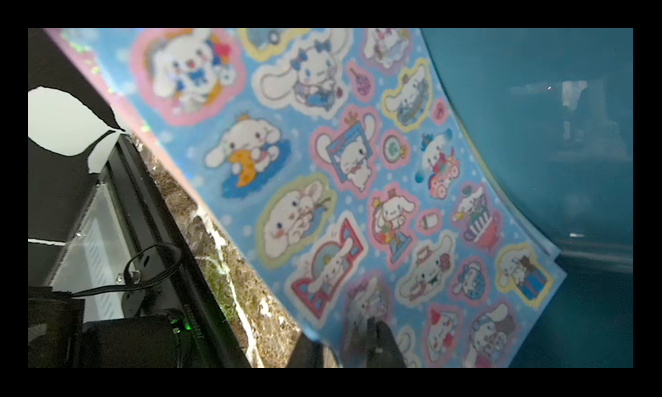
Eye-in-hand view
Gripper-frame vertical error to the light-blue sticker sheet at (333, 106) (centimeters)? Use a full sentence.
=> In the wrist view, the vertical jog that puts the tool tip in line with the light-blue sticker sheet at (333, 106) is 5.7 centimeters up.
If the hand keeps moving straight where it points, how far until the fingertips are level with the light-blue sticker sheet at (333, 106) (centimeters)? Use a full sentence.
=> The forward distance from the fingertips along the gripper's axis to the light-blue sticker sheet at (333, 106) is 2.8 centimeters.
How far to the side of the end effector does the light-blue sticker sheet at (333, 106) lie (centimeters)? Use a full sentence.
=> The lateral move that lines the hand up with the light-blue sticker sheet at (333, 106) is 0.3 centimeters left.
